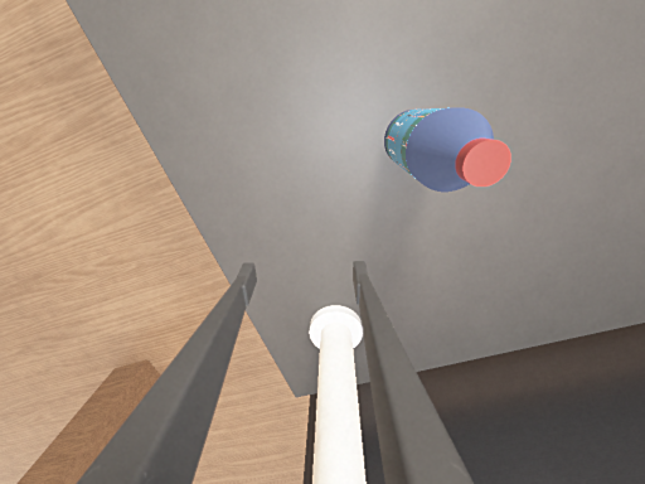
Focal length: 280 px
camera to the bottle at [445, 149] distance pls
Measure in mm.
207 millimetres
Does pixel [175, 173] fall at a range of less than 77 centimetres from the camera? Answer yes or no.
yes
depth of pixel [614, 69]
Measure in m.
0.320 metres
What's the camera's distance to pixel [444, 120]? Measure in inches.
8.5 inches
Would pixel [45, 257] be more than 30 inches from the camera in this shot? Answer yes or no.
yes
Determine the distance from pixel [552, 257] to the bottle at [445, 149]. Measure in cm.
34.6 centimetres
